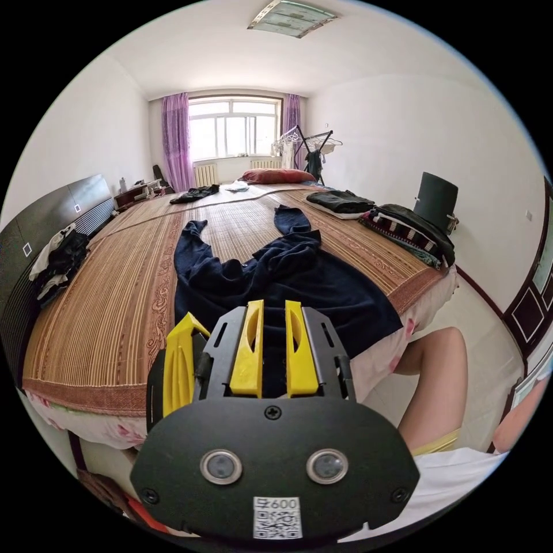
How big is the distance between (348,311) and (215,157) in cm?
489.9

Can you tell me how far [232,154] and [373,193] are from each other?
12.112 ft

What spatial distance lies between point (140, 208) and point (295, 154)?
3597mm

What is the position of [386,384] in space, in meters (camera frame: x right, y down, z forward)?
(0.678, 0.627, 0.747)

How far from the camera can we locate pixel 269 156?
12.201 ft

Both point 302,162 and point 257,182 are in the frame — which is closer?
point 257,182

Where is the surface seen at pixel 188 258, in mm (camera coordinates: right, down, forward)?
(-312, -84, 513)

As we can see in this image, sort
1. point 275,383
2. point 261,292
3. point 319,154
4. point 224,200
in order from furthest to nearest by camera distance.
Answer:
point 319,154 → point 224,200 → point 261,292 → point 275,383

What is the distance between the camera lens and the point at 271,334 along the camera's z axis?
0.313 metres

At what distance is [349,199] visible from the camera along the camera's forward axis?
2.984ft

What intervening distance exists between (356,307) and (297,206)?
2.455ft

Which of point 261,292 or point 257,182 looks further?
point 257,182

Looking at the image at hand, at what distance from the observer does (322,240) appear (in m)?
0.636

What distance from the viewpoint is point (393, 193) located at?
2.288 metres

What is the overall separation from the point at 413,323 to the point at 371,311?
0.579ft

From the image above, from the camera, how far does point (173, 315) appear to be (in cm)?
35.1

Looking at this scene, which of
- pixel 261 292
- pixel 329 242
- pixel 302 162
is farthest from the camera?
pixel 302 162

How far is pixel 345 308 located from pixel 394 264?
1.014ft

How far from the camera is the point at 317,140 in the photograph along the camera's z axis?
105.08 inches

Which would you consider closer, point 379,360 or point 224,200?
point 379,360

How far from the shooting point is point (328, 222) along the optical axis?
74.7 centimetres

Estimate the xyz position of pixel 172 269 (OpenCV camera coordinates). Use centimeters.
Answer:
(-35.9, -4.5, 48.7)

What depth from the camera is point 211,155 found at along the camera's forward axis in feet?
10.797
